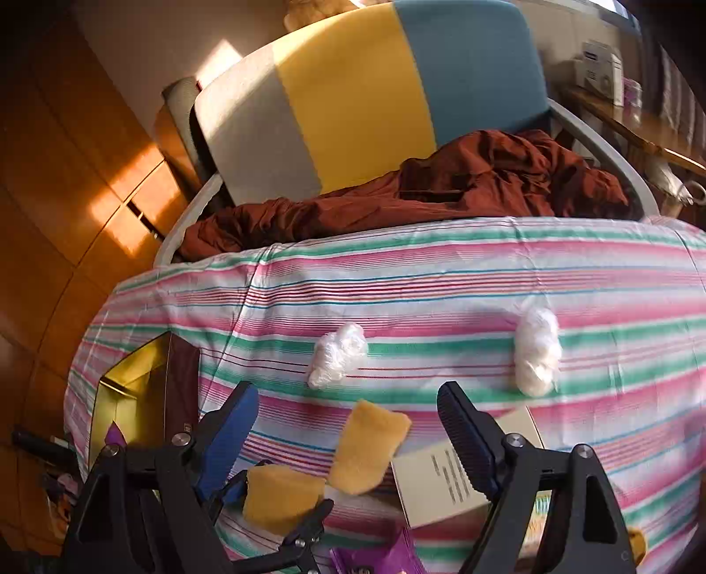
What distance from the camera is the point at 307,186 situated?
847 mm

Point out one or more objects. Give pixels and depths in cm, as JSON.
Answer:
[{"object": "brown blanket", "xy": [441, 194], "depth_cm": 37.5}, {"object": "chair", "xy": [353, 97], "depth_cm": 59.0}]

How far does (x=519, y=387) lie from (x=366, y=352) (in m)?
0.14

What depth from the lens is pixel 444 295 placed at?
0.26 meters

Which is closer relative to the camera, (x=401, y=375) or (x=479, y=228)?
(x=401, y=375)

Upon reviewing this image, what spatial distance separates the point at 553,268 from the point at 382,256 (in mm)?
202

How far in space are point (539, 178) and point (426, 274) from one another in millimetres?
337

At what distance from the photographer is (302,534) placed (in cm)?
14.3

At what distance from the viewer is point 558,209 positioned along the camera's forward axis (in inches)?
14.06

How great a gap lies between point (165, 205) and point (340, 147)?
965mm

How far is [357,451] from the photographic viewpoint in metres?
0.16

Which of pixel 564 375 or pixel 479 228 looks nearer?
pixel 564 375

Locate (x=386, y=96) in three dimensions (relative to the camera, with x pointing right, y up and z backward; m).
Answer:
(0.108, 0.579, -0.569)

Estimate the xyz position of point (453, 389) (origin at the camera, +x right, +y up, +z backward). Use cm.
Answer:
(4.4, -3.4, -10.3)

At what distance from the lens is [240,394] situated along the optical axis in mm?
101

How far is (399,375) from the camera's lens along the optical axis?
234 millimetres

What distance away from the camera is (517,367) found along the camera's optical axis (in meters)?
0.18

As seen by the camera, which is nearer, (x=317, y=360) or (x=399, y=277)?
(x=317, y=360)
